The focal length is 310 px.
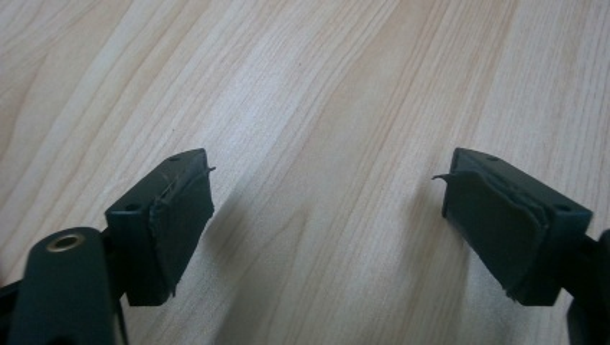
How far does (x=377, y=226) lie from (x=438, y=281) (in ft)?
0.080

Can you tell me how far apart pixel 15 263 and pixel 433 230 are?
0.138 metres

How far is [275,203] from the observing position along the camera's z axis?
107 mm

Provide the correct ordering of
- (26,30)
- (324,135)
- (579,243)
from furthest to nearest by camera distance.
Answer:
(26,30)
(324,135)
(579,243)

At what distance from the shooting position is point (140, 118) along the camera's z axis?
0.401 ft

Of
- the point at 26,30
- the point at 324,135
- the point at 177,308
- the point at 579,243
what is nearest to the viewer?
the point at 579,243

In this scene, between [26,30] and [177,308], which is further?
[26,30]

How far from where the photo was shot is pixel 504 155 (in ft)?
0.363

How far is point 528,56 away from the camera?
126 mm

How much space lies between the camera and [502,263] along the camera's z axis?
0.235 feet

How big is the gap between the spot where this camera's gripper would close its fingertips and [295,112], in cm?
3.0

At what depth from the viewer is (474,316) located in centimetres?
9.2

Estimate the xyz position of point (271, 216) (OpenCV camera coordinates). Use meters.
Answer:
(-0.011, 0.015, 0.105)

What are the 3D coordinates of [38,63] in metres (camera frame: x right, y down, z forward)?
(-0.117, -0.048, 0.136)

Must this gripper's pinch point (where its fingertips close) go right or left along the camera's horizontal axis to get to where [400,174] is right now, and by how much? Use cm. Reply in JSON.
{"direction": "right", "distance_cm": 2.4}

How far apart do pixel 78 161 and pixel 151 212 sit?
0.247 ft

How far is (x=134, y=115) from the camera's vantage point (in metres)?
0.123

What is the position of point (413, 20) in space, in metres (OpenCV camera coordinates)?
(0.047, -0.067, 0.136)

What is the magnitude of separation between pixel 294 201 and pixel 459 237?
0.055 metres

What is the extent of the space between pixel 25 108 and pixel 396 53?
15.4 centimetres

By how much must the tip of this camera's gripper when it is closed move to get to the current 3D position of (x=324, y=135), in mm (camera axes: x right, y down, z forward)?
(-3, -16, 4)

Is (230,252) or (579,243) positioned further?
(230,252)

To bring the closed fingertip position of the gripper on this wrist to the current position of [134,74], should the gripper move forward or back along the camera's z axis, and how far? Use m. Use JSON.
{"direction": "forward", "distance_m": 0.019}

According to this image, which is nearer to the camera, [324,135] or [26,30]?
[324,135]

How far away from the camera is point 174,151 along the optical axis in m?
0.116

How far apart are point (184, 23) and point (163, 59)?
0.022 meters

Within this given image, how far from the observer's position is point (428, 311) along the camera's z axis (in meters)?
0.093
